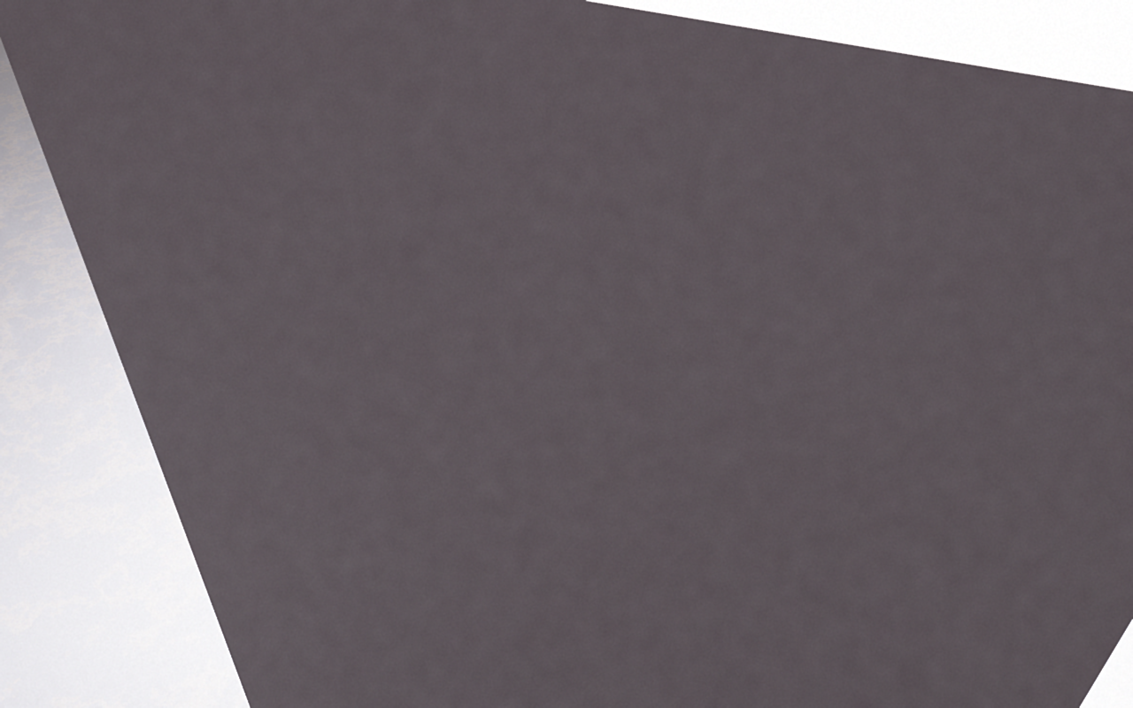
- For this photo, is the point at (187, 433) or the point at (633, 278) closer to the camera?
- The point at (633, 278).
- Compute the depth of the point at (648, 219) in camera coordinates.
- The depth is 17.3 centimeters.
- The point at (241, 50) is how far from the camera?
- Roughly 19.2 centimeters from the viewpoint.
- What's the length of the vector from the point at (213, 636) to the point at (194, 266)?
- ~69.3 centimeters
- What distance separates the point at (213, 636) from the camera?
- The point at (213, 636) sits about 84.5 centimeters away.
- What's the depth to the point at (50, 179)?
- I'd say 146.4 centimeters.
